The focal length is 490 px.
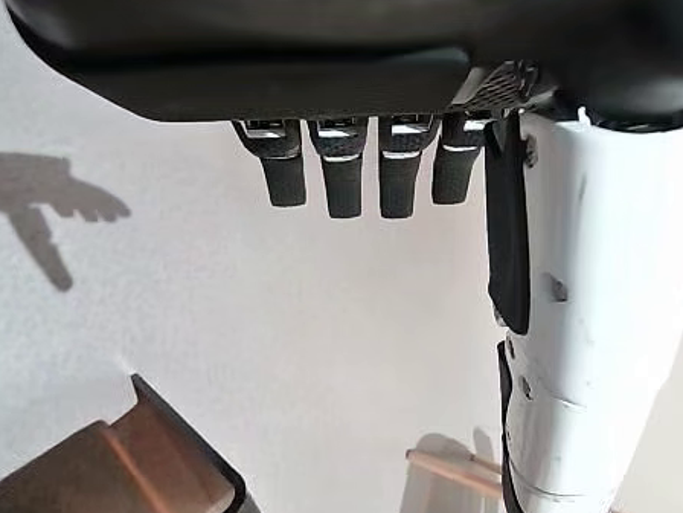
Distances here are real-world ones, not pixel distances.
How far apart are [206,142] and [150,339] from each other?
0.28m

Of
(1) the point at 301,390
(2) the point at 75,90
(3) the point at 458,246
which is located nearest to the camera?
(2) the point at 75,90

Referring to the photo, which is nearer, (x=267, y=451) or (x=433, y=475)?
(x=267, y=451)

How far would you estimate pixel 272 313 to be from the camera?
0.79m

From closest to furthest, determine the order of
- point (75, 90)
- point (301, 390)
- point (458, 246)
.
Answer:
point (75, 90), point (301, 390), point (458, 246)

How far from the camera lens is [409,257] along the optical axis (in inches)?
41.43

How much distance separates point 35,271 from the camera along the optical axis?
21.98 inches

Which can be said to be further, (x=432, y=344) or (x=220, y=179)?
(x=432, y=344)

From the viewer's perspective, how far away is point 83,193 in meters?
0.59

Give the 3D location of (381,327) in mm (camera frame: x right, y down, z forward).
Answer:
(81, 140, 983)

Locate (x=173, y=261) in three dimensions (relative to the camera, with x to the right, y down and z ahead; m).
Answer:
(-0.223, 0.006, 0.671)

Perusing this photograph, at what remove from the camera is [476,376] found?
1.25 metres

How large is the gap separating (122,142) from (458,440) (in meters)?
0.97

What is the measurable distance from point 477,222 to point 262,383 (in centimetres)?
74.4

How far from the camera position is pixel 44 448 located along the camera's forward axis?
22.07 inches

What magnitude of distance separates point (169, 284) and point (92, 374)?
13.8cm

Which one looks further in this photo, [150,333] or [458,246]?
[458,246]

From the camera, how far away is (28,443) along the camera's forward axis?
1.804 ft

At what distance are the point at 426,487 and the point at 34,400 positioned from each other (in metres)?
0.81

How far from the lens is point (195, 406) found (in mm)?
690

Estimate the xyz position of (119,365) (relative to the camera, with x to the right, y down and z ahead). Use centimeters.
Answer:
(-26.8, 13.1, 62.0)

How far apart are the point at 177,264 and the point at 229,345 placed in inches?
5.60

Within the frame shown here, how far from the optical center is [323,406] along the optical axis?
0.86 meters
